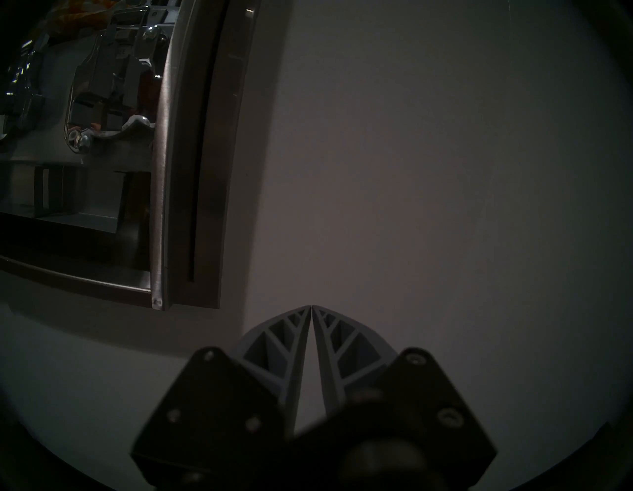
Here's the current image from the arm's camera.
Q1. Distance of pixel (x=453, y=120) from the lens? Answer in a sentence.
A1. The range from the camera to pixel (x=453, y=120) is 208 mm.

Q2. What's nearer the camera in this picture, pixel (x=485, y=367) or the bare wall at (x=428, y=171)? Answer in a sentence.
A2. In the depth comparison of pixel (x=485, y=367) and the bare wall at (x=428, y=171), the closer one is the bare wall at (x=428, y=171).

Q3. the depth at pixel (x=330, y=79)? Answer in a sentence.
A3. Looking through the camera, pixel (x=330, y=79) is about 192 mm away.

Q4. Depth reading at pixel (x=136, y=324)? Answer in a sentence.
A4. The z-distance from the camera to pixel (x=136, y=324) is 215 mm.

Q5. please estimate depth for pixel (x=245, y=95)
Answer in a sentence.
A5. From the viewpoint of this photo, pixel (x=245, y=95) is 188 mm away.

Q6. What's the depth of pixel (x=317, y=137) in this frame? Answer in a sentence.
A6. The distance from the camera to pixel (x=317, y=137) comes out to 202 mm.

